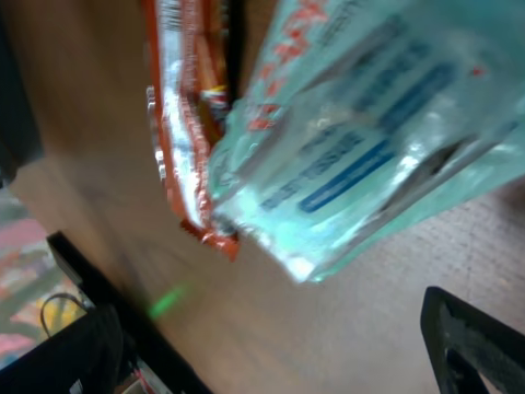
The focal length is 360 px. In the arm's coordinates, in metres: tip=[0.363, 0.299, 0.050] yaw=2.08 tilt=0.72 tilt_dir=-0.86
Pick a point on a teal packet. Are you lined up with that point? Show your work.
Teal packet: at (391, 118)
Spot straight below the gripper: (313, 273)
Error right in the image ≈ 0.016 m
Error up in the image ≈ 0.056 m
Image right, in the arm's axes = (cos(yaw), sin(yaw)) = (cos(2.08), sin(2.08)) = (-0.487, 0.873)
Image up, in the arm's axes = (-sin(yaw), cos(yaw)) = (-0.873, -0.487)
Move = error right × image right + error up × image up = 0.016 × (-0.487, 0.873) + 0.056 × (-0.873, -0.487) = (-0.057, -0.013) m
Goal = tip + move = (0.363, 0.299) + (-0.057, -0.013) = (0.306, 0.286) m
Length of the move = √((-0.057)² + (-0.013)²) = 0.058 m
Lined up (within 0.02 m)? 0.058 ≥ 0.02, so no
